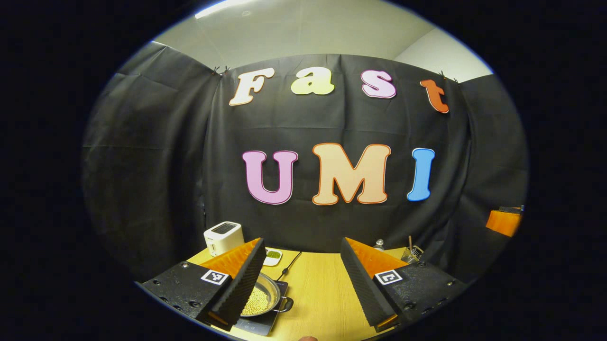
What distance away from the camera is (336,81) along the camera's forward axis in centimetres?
60.8

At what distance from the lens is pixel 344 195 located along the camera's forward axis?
64.8 cm

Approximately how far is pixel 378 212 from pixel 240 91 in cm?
104.7

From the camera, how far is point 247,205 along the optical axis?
2.427 feet

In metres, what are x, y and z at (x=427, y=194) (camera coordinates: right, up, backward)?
(0.639, -0.120, -0.594)

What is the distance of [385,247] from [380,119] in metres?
0.749

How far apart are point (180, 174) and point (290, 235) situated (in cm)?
71.9

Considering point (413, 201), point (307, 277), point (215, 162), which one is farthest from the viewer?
point (215, 162)

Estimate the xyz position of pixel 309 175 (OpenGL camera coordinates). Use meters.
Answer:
(0.019, -0.004, -0.674)

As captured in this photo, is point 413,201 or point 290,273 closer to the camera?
point 290,273

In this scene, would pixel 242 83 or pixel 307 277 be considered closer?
pixel 307 277

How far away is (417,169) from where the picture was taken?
0.594 metres

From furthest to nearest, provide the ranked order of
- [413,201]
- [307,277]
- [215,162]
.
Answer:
[215,162] → [413,201] → [307,277]

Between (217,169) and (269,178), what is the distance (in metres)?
0.337

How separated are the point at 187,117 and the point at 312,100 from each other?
71.9 cm

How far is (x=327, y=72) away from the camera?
0.612 meters

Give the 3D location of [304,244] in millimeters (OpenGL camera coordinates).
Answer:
(-2, -414, -712)

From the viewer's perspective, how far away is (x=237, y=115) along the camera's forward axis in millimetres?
716

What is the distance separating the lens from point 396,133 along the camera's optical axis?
596 millimetres

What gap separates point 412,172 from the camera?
0.600 m

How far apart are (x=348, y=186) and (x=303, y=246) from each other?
1.393ft

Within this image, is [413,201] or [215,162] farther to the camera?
[215,162]

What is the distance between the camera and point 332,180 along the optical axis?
0.650 metres
